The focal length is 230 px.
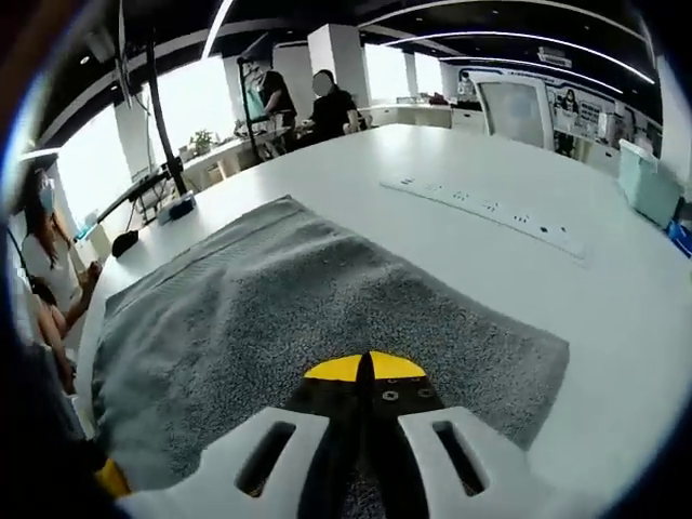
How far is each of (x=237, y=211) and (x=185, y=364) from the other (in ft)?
0.891

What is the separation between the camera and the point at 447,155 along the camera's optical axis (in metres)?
0.427

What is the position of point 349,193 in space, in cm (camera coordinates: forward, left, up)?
(31.4, 1.3, 8.3)

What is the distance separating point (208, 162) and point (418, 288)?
6.771ft

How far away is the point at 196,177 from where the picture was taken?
58.54 inches

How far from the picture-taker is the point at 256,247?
227 millimetres

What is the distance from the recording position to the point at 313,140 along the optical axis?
198.5 cm

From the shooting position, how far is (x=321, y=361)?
117mm

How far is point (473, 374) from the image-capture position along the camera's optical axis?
10.0 cm

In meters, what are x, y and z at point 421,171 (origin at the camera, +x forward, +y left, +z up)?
(0.356, -0.103, 0.135)

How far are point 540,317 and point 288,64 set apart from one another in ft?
16.068

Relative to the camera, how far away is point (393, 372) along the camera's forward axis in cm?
8.9

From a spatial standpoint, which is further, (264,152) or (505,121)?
(264,152)

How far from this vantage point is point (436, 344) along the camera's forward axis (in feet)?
0.391

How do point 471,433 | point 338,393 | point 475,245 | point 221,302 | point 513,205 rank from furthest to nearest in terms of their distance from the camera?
point 513,205 → point 475,245 → point 221,302 → point 338,393 → point 471,433

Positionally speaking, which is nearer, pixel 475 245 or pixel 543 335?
pixel 543 335

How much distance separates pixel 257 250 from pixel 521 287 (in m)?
0.245

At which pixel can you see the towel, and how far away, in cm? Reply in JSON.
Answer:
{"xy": [292, 314], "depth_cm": 14.9}

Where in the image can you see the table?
(607, 325)
